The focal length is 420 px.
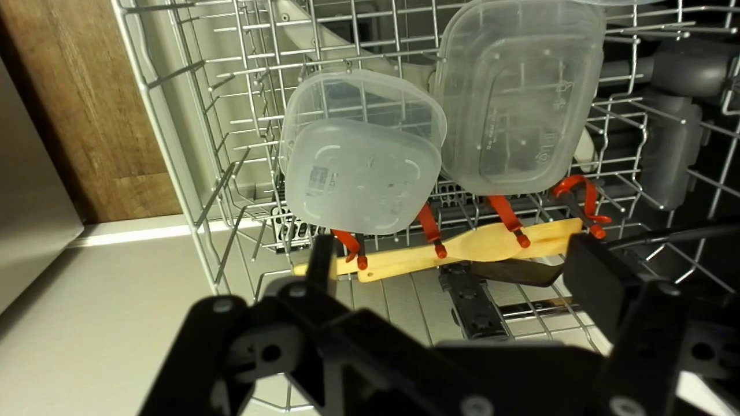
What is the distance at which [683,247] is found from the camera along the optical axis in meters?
0.518

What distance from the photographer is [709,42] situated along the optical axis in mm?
423

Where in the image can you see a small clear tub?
(364,174)

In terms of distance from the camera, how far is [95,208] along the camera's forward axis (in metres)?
1.021

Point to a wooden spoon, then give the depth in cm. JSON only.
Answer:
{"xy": [485, 244], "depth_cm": 48.7}

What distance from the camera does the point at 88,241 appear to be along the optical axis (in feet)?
3.215

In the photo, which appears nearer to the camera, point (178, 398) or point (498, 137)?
point (178, 398)

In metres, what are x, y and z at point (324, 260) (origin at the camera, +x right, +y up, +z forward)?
(-0.015, -0.017, 0.136)

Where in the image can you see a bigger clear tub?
(520, 116)

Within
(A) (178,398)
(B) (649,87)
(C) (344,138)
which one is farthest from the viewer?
(B) (649,87)

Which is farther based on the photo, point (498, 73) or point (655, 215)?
point (655, 215)

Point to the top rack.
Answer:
[145,87]

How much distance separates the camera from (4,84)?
31.24 inches

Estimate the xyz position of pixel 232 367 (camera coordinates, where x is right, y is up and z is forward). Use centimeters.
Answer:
(-3.2, -3.6, 9.6)

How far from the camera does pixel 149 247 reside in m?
0.965

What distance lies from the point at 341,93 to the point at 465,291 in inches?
10.57

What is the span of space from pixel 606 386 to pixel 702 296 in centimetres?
55.1

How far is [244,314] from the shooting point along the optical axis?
0.107 m

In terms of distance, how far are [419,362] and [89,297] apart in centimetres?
90.9

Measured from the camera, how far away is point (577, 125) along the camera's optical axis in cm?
42.3

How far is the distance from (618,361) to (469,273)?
0.451 m
